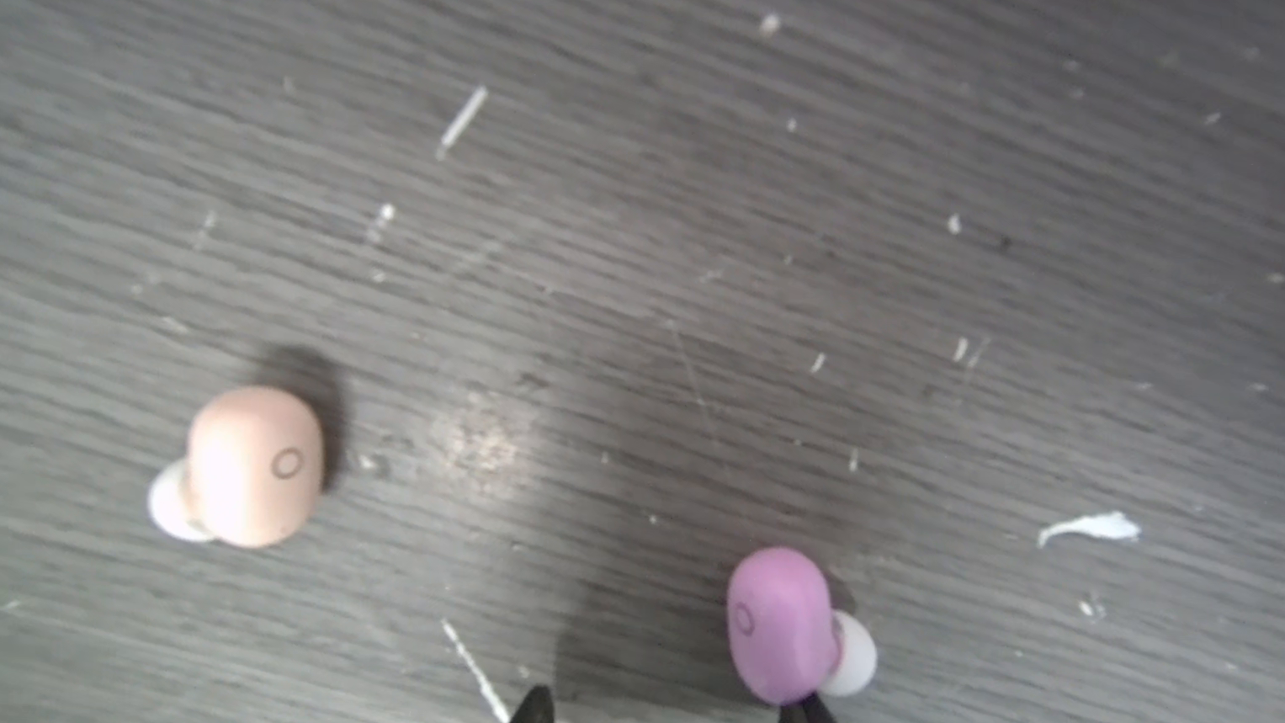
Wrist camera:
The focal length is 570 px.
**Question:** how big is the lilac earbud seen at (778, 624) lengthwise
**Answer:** 0.028 metres

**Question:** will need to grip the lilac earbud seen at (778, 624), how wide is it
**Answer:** 0.018 metres

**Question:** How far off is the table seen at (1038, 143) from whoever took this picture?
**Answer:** 0.077 metres

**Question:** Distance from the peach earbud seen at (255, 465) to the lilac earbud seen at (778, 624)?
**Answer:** 0.078 metres

